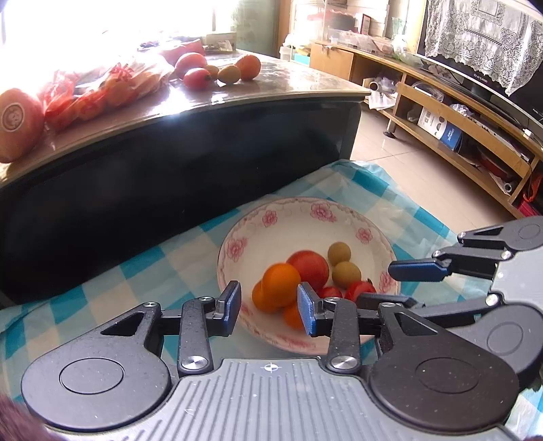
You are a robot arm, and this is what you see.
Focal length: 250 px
Is the wooden TV shelf at (442, 110) further back in the scene than the dark coffee table at (272, 92)? (Y/N) -> Y
Depth reading at the large red fruit at (311, 268)? A rough figure will do. -> Approximately 0.21 m.
Tell me if the spot at pixel (126, 185) is nearer to the camera than 0.3 m. (Y/N) -> Y
depth from camera for the spot at pixel (360, 40)
A rough figure will do. -> 1.03 m from the camera.
Need depth of the spot at pixel (355, 37) from the camera. A rough figure will do. -> Looks like 1.05 m.
